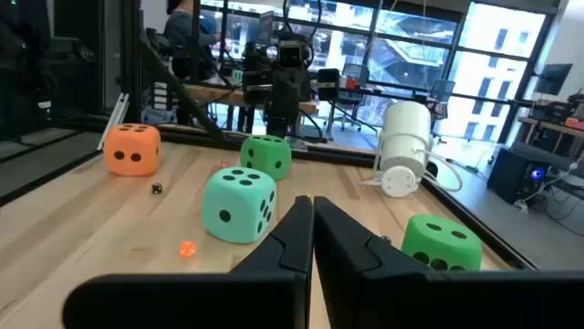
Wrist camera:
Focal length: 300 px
[request] Across the image, toward the bright green die at (441, 242), which way does the teal die at (240, 188) need to go? Left or right?
[reply] Right
[request] Answer down or up: on screen, which way is the bright green die at (441, 242) from the teal die at (240, 188)?
[reply] Down
